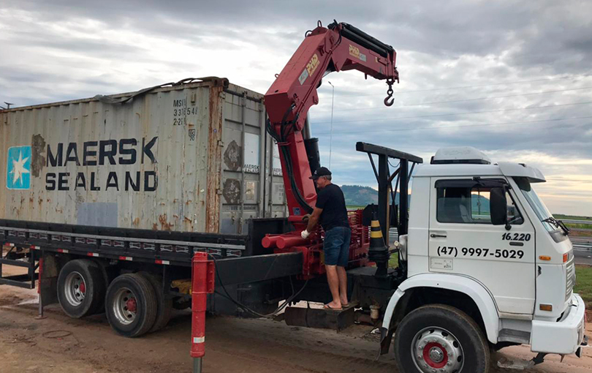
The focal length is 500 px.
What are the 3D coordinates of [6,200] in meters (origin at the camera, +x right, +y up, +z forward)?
(-5.85, -0.29, 10.02)

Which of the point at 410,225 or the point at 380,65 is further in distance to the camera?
the point at 380,65

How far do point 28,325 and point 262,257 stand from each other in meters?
4.89

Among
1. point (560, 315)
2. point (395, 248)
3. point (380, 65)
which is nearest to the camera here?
point (560, 315)

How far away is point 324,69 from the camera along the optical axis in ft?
22.7

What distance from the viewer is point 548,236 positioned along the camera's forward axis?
16.1ft

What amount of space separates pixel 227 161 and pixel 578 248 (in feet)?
39.3

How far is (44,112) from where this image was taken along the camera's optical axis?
9.38 meters

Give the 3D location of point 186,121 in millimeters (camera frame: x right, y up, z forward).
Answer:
(-1616, 957, 7344)

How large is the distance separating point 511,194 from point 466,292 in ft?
3.66

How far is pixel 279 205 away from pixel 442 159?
11.4ft

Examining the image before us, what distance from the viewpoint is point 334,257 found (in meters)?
6.02

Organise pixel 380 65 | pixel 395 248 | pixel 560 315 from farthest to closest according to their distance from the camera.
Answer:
pixel 380 65 > pixel 395 248 > pixel 560 315

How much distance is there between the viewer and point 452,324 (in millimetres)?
5082

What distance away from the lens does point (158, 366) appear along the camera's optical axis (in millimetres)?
6219

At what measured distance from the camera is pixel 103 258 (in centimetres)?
821

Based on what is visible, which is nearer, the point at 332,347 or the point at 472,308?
the point at 472,308

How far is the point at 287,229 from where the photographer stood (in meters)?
7.20

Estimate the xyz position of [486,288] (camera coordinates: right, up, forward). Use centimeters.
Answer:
(195, -105, 510)

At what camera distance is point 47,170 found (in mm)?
9258

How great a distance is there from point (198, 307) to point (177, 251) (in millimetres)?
2493

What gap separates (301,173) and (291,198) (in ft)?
1.24

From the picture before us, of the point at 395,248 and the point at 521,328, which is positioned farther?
the point at 395,248
